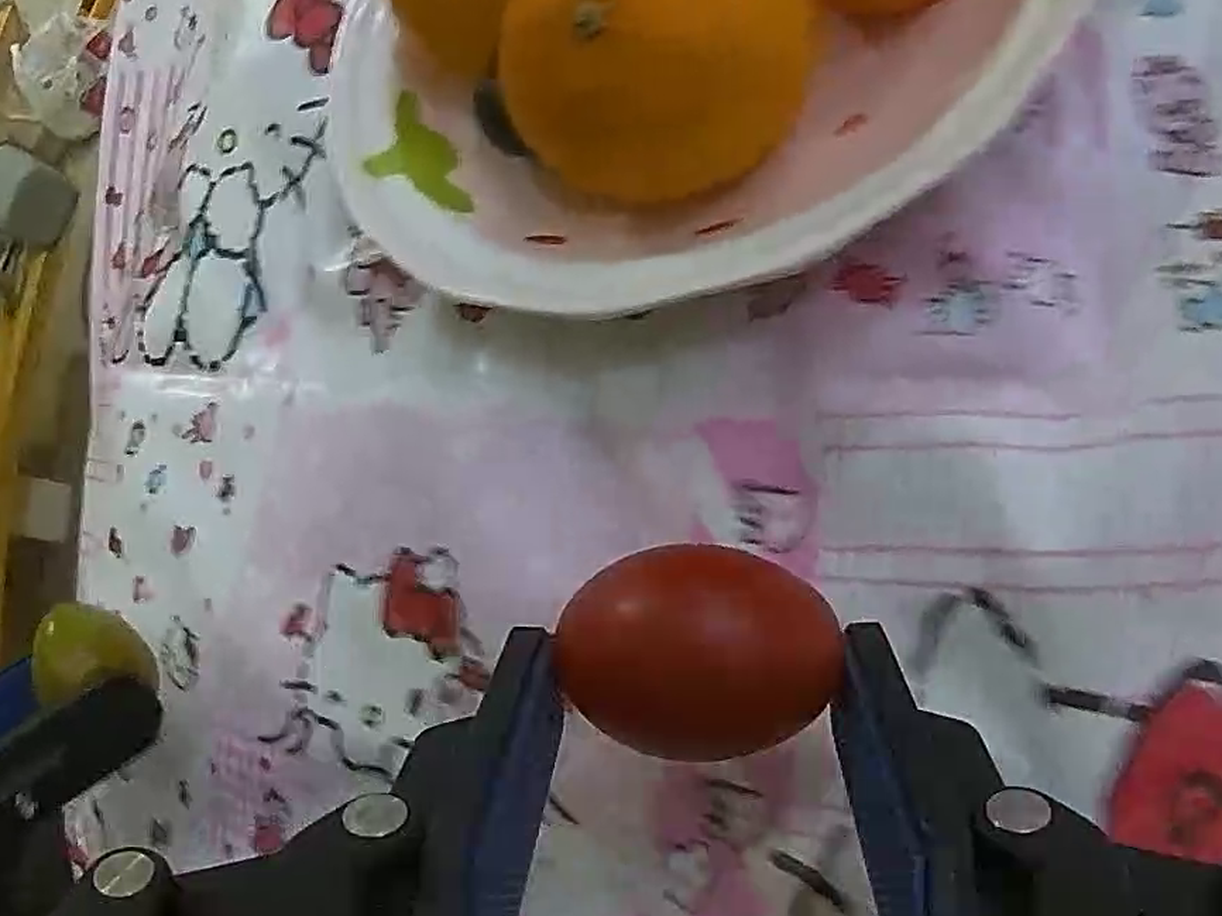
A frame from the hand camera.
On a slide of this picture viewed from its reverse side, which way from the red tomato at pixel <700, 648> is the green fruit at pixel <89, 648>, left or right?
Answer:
right
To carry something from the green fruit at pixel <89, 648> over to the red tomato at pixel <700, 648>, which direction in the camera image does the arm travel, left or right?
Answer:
right
